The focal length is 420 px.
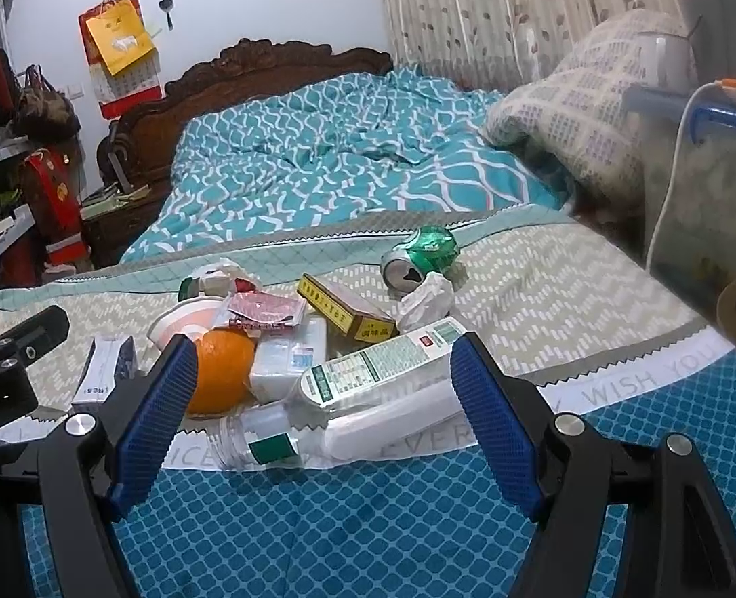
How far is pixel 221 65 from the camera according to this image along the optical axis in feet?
6.238

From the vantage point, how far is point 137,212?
5.563 ft

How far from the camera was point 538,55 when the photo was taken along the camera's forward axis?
1.334 m

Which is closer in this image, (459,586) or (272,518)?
(459,586)

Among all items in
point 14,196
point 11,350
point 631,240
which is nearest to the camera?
point 11,350

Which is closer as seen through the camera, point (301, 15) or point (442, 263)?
point (442, 263)

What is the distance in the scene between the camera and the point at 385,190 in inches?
36.49

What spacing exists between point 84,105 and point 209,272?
2.085 m

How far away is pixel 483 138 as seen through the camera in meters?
0.950

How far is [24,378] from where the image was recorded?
0.107 metres

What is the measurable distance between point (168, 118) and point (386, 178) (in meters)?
1.564

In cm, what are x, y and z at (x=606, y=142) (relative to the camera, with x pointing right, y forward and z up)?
(40.7, 58.2, 24.1)

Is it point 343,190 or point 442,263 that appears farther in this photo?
point 343,190

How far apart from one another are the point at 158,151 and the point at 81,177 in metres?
0.500

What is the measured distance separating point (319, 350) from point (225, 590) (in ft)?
0.688

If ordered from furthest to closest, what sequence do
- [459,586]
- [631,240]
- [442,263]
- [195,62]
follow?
1. [195,62]
2. [631,240]
3. [442,263]
4. [459,586]

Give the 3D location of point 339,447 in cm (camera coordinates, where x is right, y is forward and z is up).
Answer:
(-1.9, 29.3, -10.9)

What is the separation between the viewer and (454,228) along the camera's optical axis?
63.2cm

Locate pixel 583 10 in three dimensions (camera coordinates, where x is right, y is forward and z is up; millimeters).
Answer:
(754, 1000, 901)

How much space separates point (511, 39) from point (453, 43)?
0.449m

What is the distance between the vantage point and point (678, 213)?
495 millimetres

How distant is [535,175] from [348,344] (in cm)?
58.1

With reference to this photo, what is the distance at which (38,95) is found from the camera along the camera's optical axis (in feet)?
4.651
